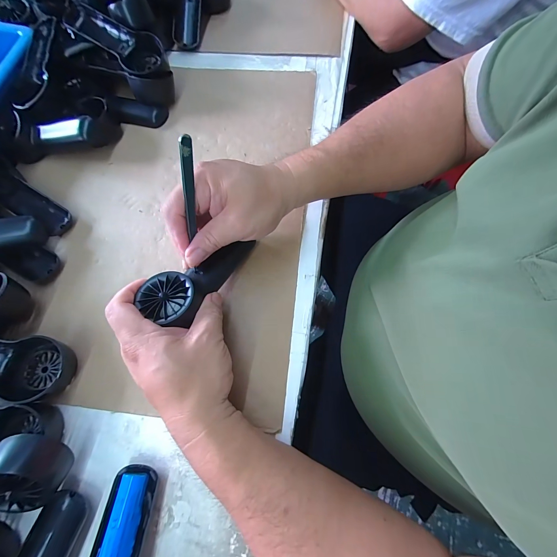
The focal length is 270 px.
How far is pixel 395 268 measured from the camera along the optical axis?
0.28 metres

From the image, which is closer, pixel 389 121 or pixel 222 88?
pixel 389 121

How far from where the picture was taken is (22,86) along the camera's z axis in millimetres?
373

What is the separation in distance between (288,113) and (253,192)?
0.23 m

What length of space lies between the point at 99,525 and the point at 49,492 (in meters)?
0.05

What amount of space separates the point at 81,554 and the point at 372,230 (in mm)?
552

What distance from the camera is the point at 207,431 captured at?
20.8cm

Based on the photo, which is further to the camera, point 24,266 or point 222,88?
point 222,88

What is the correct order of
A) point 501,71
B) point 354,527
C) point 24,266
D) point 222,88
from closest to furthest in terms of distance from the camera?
point 354,527 < point 501,71 < point 24,266 < point 222,88

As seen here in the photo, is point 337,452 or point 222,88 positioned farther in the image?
point 222,88

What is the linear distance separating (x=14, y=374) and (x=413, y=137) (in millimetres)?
464

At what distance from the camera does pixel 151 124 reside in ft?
1.31

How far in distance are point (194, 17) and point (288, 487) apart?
0.65 meters

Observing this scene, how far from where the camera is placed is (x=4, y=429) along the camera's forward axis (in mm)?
259

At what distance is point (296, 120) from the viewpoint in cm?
39.3

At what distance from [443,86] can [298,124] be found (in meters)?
0.18

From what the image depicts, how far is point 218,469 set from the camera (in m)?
0.20

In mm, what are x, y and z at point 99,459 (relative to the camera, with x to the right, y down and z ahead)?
(-175, 177, 266)

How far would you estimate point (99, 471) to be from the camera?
0.26m

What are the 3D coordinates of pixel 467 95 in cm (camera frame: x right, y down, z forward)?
(18.3, -17.8, 26.4)

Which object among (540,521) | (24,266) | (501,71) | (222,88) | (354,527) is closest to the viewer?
(540,521)

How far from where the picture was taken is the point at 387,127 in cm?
26.9

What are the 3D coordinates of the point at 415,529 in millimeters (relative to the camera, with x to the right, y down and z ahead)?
(105, 193, 209)
